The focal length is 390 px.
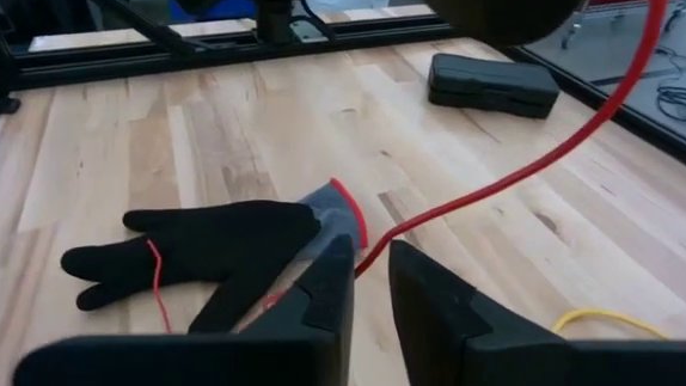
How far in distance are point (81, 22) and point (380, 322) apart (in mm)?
2476

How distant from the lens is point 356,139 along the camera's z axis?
17.57 inches

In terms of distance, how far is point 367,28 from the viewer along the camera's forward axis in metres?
0.670

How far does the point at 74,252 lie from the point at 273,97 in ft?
1.024

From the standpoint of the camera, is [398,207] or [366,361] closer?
[366,361]

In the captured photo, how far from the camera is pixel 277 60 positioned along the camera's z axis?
0.586 metres

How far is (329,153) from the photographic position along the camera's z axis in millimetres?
423

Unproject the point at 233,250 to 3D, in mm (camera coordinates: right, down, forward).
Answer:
(-87, 45, 304)

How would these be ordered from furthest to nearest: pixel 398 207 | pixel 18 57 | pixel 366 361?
pixel 18 57 → pixel 398 207 → pixel 366 361

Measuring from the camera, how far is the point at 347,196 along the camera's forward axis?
0.336m

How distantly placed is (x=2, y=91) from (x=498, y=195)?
60.6cm

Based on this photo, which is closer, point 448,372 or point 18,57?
point 448,372

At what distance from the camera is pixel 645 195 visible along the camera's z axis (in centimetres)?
40.0

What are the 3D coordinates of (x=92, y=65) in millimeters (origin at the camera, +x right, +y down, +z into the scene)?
(-339, -173, 511)

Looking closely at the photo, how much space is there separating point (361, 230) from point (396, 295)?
0.220m

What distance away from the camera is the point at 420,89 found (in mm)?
542

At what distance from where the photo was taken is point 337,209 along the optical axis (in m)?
0.329
